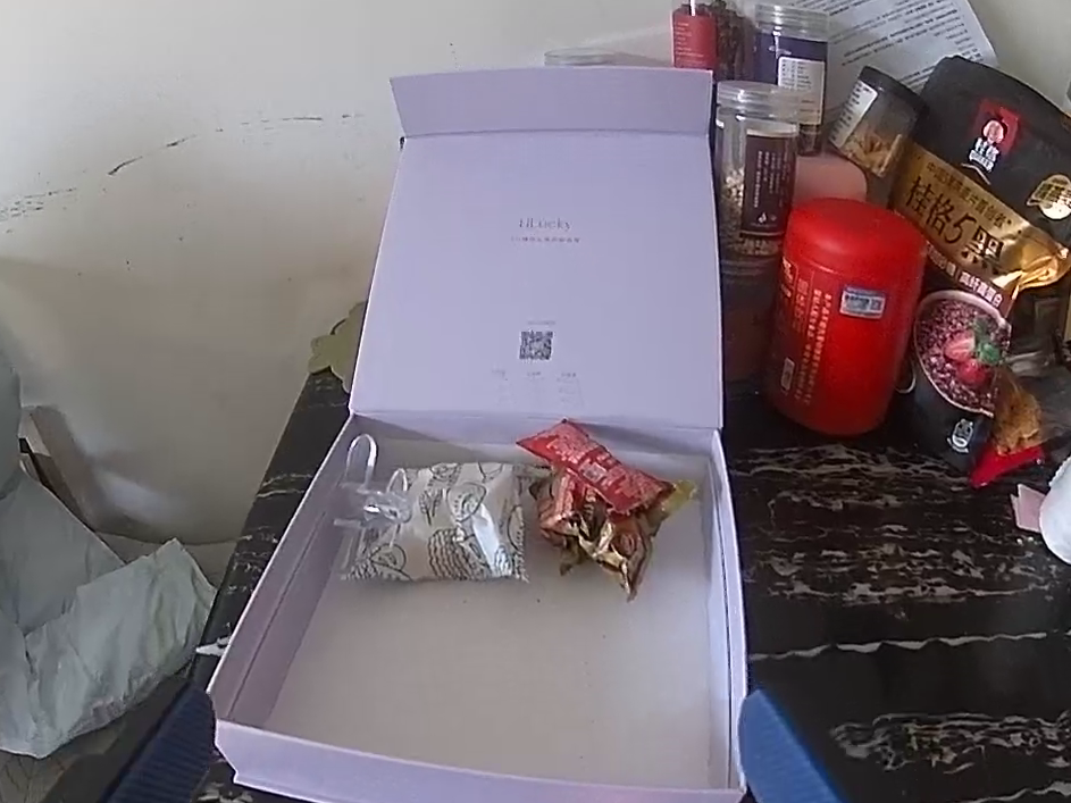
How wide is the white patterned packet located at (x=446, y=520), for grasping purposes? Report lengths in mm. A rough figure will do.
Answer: about 85 mm
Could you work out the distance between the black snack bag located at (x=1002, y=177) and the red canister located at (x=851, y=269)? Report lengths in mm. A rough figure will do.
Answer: about 143 mm
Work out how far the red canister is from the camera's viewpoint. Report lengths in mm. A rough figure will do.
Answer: about 379 mm
